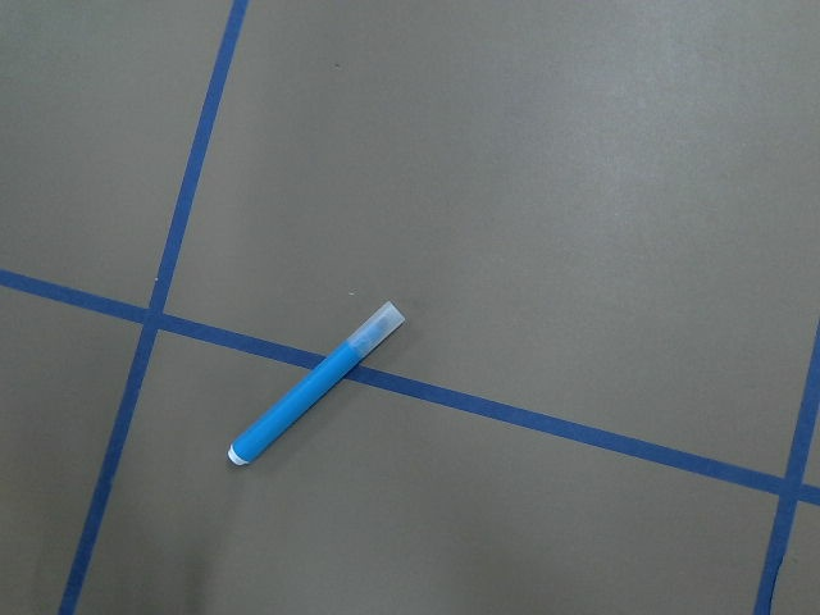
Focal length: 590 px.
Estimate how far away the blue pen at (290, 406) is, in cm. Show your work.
Physical size ≈ 13.2 cm
Edge pixels: (232, 461), (396, 309)
Size in the image = √((396 - 232)² + (461 - 309)²) = 224 px
Distance = focal length · physical size / size in the image = 590 · 13.2 / 224 = 34.8 cm
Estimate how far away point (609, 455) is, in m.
0.34
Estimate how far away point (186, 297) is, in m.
0.37
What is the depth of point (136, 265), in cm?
37.6
